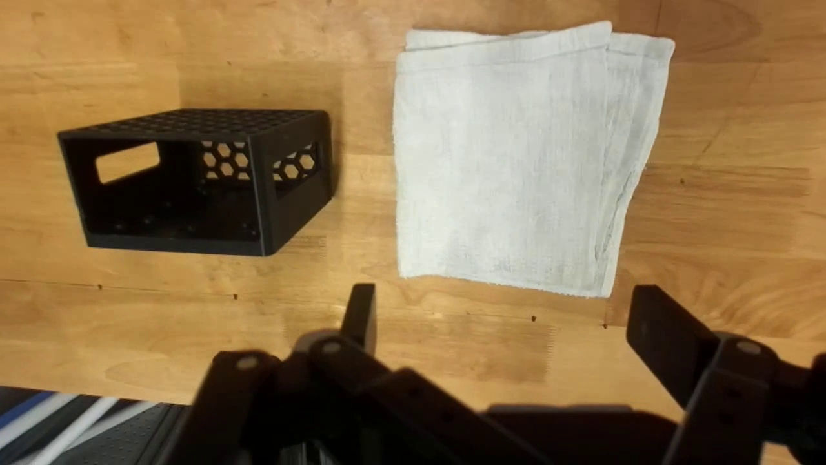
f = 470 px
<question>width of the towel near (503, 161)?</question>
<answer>206 millimetres</answer>
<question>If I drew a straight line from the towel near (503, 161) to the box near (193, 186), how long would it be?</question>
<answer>274 millimetres</answer>
